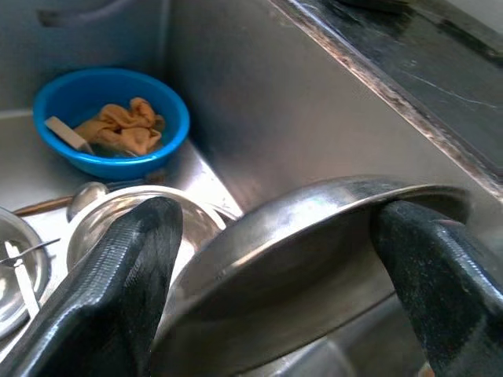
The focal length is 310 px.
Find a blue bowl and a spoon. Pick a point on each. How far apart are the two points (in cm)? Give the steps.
Blue bowl: at (110, 166), depth ≈ 32.5 cm
Spoon: at (82, 197), depth ≈ 32.8 cm
Offset in the image plane ≈ 4.5 cm
Depth offset = 32.8 - 32.5 = 0.3 cm
Straight-line distance = √(offset in the image plane² + depth offset²) = √(4.5² + 0.3²) = 4.5 cm
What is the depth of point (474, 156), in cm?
18.2
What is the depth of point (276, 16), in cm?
25.8
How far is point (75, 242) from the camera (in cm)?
26.8
